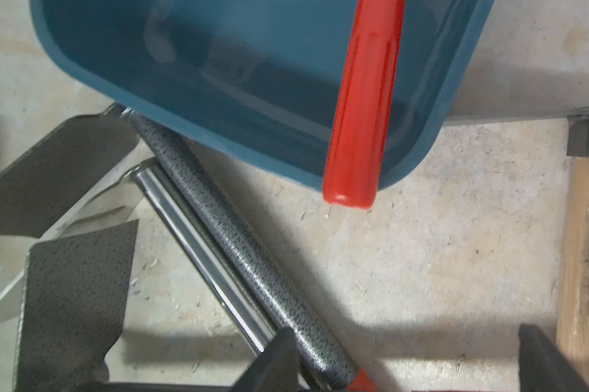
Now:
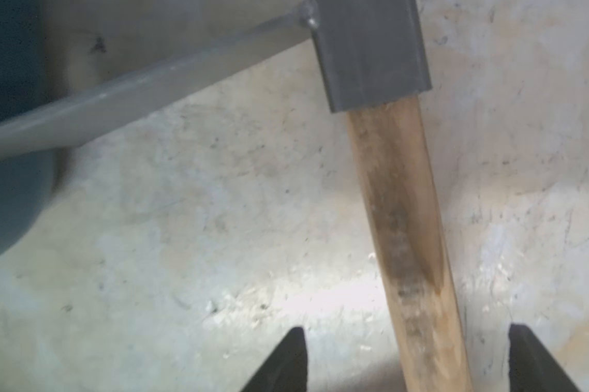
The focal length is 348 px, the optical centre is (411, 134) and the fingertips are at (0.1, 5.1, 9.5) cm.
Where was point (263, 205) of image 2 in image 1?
[501, 193]
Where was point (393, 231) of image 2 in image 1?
out of view
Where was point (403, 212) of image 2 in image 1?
out of view
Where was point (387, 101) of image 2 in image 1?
out of view
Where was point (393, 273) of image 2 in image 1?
[586, 248]
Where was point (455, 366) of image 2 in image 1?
out of view
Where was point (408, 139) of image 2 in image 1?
out of view
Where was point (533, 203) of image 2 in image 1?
out of view
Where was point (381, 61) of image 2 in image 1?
out of view
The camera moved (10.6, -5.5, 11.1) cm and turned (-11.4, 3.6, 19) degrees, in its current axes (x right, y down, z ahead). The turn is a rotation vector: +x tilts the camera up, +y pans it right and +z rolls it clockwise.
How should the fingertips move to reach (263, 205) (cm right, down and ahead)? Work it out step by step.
Match in image 1: (501, 193)
Lens distortion: small
Without the rotation = (501, 193) rotated by (11.4, -3.6, -19) degrees = (481, 96)
Disparity in x = 481 − 263 = 218 px
Pixels from centre = 481 − 411 = 70 px
Depth = (focal length × move right − pixels from centre × move ahead) / disparity = (348 × 10.6 − 70 × 11.1) / 218 = (3688.8 − 777) / 218 = 2911.8 / 218 = 13.4 cm
Right of the camera ≈ -5.6 cm
Down from the camera ≈ 2.5 cm
Offset = (right, down, depth) − fingertips = (-5.6, 2.5, 13.4) − (0.1, 5.1, 9.5) = (-5.7, -2.6, 3.9) cm
Would the fingertips close on that exact spot? no
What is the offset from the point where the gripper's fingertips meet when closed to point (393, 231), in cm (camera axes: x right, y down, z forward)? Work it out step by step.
Match in image 1: out of view, so can't triangulate
Depth ≈ 11.0 cm
Right of the camera ≈ -0.6 cm
Down from the camera ≈ 2.8 cm
Offset = (right, down, depth) − fingertips = (-0.6, 2.8, 11.0) − (0.1, 5.1, 9.5) = (-0.7, -2.3, 1.5) cm
Would the fingertips close on that exact spot? no
